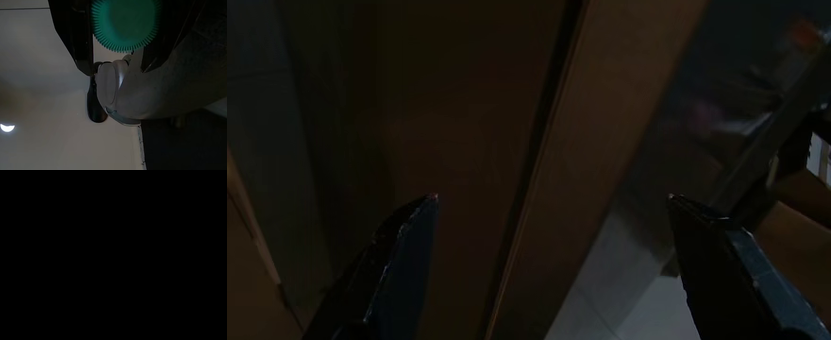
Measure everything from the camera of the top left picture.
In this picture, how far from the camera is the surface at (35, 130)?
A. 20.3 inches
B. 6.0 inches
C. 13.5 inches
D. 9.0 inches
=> A. 20.3 inches
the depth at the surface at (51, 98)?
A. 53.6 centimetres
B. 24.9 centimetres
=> A. 53.6 centimetres
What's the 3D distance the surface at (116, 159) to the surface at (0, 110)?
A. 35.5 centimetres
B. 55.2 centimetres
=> A. 35.5 centimetres
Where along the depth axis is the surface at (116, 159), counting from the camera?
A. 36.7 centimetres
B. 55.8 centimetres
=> B. 55.8 centimetres
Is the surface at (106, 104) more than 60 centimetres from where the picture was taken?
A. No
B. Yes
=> A. No
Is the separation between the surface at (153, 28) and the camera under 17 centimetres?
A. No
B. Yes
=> B. Yes
